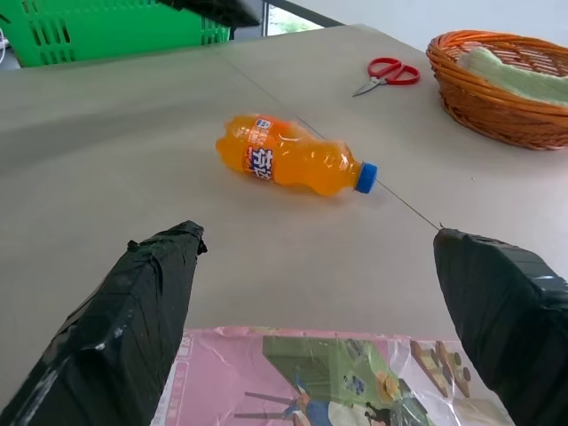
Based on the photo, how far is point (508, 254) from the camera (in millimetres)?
74

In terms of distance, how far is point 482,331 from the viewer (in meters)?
0.077

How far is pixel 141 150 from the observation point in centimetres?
38.8

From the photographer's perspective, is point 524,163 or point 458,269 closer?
point 458,269

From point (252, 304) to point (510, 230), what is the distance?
0.264 m

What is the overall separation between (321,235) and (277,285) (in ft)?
0.224

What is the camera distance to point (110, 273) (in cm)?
6.9

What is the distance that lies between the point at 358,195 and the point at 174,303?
301 millimetres

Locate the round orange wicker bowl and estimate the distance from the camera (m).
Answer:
(507,90), 0.405 m

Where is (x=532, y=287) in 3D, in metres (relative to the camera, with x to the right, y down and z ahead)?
(0.047, 0.014, 0.065)

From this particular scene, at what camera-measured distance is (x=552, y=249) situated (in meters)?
0.323

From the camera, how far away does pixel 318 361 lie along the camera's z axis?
0.179 m

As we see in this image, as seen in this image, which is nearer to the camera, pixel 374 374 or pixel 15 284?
pixel 374 374

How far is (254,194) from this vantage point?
0.348m

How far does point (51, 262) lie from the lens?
0.903 feet

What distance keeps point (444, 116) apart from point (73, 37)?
56.3 cm

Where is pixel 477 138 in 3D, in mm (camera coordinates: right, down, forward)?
(266, -103, 467)

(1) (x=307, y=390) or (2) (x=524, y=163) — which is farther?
(2) (x=524, y=163)
